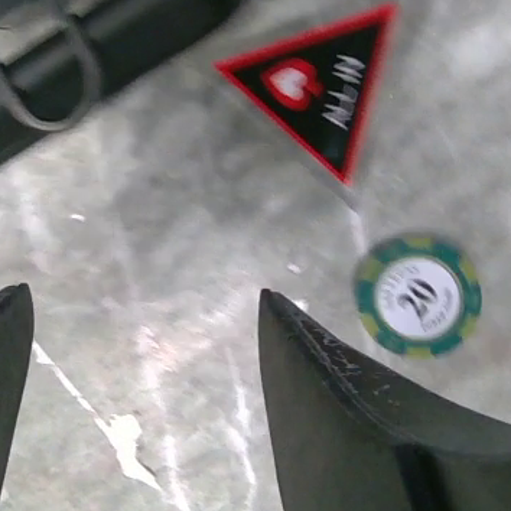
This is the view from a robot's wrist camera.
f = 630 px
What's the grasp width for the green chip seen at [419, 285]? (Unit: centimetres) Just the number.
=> 4.3
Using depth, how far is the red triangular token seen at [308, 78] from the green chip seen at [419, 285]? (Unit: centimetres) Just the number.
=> 8.1
